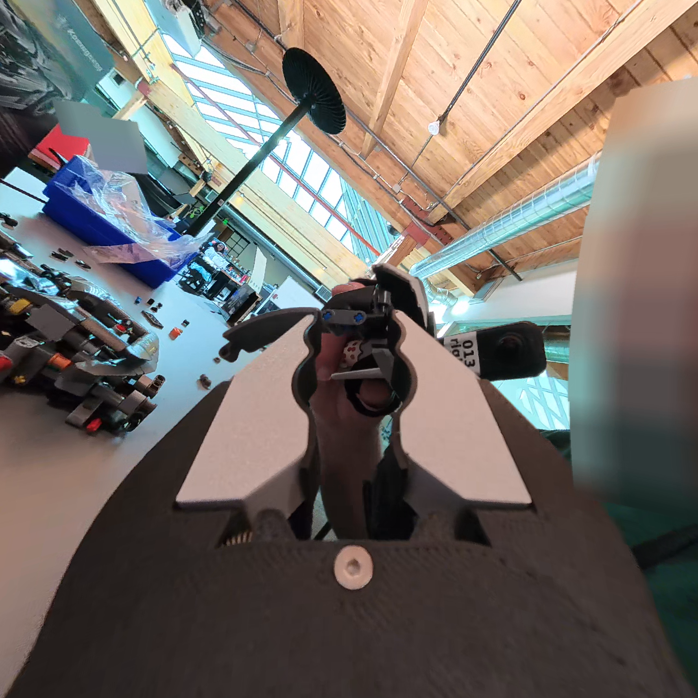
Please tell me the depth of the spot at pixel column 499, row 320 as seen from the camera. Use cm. 356.5 centimeters.
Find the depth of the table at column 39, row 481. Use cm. 14.1 centimeters.
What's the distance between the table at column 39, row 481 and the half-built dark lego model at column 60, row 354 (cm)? 7.0 centimeters.
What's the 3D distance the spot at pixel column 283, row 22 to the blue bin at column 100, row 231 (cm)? 413.7 centimeters.
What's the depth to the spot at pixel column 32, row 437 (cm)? 15.7 centimeters.
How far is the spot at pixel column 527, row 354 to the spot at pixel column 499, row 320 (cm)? 368.9 centimeters.
